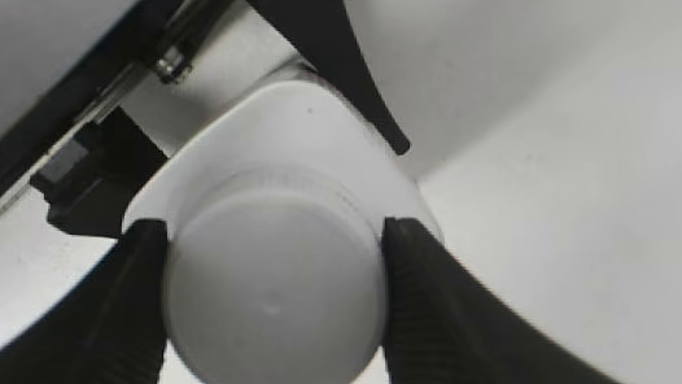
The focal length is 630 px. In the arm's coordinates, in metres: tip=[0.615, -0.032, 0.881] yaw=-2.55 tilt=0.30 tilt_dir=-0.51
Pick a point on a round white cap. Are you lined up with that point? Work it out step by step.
Round white cap: at (272, 296)
Where the gripper would land: (277, 268)
Offset right in the picture ≈ 0.001 m
Offset up in the picture ≈ 0.004 m
Picture right, in the arm's axes = (cos(yaw), sin(yaw)) = (cos(-2.55), sin(-2.55)) = (-0.830, -0.558)
Picture up, in the arm's axes = (-sin(yaw), cos(yaw)) = (0.558, -0.830)
Move = offset right * picture right + offset up * picture up = 0.001 * (-0.830, -0.558) + 0.004 * (0.558, -0.830) = (0.001, -0.004) m
Goal = tip + move = (0.615, -0.032) + (0.001, -0.004) = (0.616, -0.036) m
Length of the move = sqrt(0.001^2 + (-0.004)^2) = 0.004 m
Lined up (within 0.02 m)? 0.004 < 0.02, so yes
